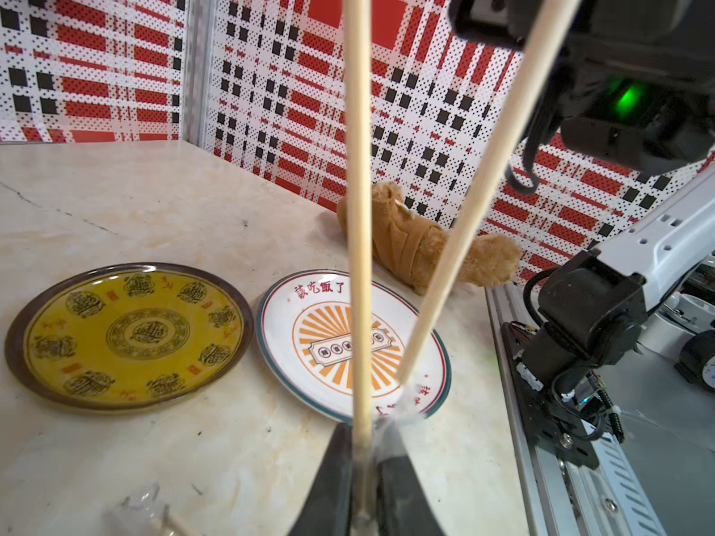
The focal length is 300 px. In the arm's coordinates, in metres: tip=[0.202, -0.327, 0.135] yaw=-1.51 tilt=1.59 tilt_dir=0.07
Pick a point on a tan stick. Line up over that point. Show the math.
Tan stick: at (362, 421)
Spot straight below the gripper: (363, 435)
Error right in the image ≈ -0.007 m
Error up in the image ≈ -0.013 m (as if seen from straight overhead; perspective puts the point's pixel above the landing spot)
Image right, in the arm's axes = (cos(yaw), sin(yaw)) = (cos(-1.51), sin(-1.51)) = (0.061, -0.998)
Image up, in the arm's axes = (-sin(yaw), cos(yaw)) = (0.998, 0.061)
Move = error right · image right + error up · image up = -0.007 · (0.061, -0.998) + (-0.013) · (0.998, 0.061) = (-0.013, 0.006) m
Target = tip + move = (0.202, -0.327) + (-0.013, 0.006) = (0.189, -0.321) m
Length of the move = √((-0.013)² + 0.006²) = 0.014 m
Lined up before moving (within 0.02 m)? 0.014 < 0.02, so yes
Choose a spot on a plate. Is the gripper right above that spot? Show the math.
Plate: at (130, 336)
Spot straight below the gripper: (363, 435)
Error right in the image ≈ -0.155 m
Error up in the image ≈ 0.125 m
Image right, in the arm's axes = (cos(yaw), sin(yaw)) = (cos(-1.51), sin(-1.51)) = (0.061, -0.998)
Image up, in the arm's axes = (-sin(yaw), cos(yaw)) = (0.998, 0.061)
Move = error right · image right + error up · image up = -0.155 · (0.061, -0.998) + 0.125 · (0.998, 0.061) = (0.115, 0.162) m
Target = tip + move = (0.202, -0.327) + (0.115, 0.162) = (0.317, -0.165) m
Length of the move = √(0.115² + 0.162²) = 0.199 m
Lined up (within 0.02 m)? 0.199 ≥ 0.02, so no
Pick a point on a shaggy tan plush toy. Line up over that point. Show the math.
Shaggy tan plush toy: at (410, 239)
Spot straight below the gripper: (363, 435)
Error right in the image ≈ 0.084 m
Error up in the image ≈ 0.336 m
Image right, in the arm's axes = (cos(yaw), sin(yaw)) = (cos(-1.51), sin(-1.51)) = (0.061, -0.998)
Image up, in the arm's axes = (-sin(yaw), cos(yaw)) = (0.998, 0.061)
Move = error right · image right + error up · image up = 0.084 · (0.061, -0.998) + 0.336 · (0.998, 0.061) = (0.340, -0.063) m
Target = tip + move = (0.202, -0.327) + (0.340, -0.063) = (0.542, -0.390) m
Length of the move = √(0.340² + (-0.063)²) = 0.346 m
Lined up before moving (within 0.02 m)? 0.346 ≥ 0.02, so no
